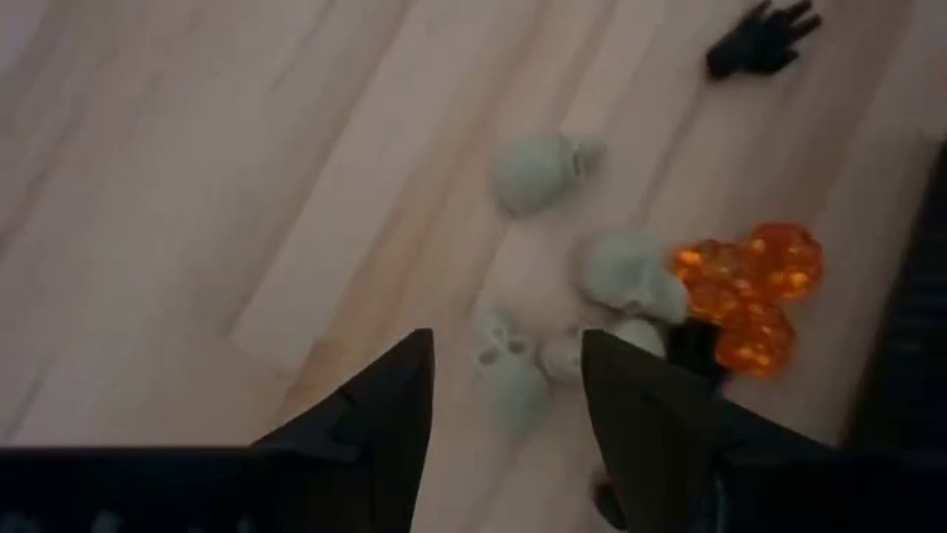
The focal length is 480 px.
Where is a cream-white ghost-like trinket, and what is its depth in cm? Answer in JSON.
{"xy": [543, 163], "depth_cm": 13.3}
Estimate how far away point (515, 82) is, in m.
0.149
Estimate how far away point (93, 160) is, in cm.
13.8
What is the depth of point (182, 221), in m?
0.139
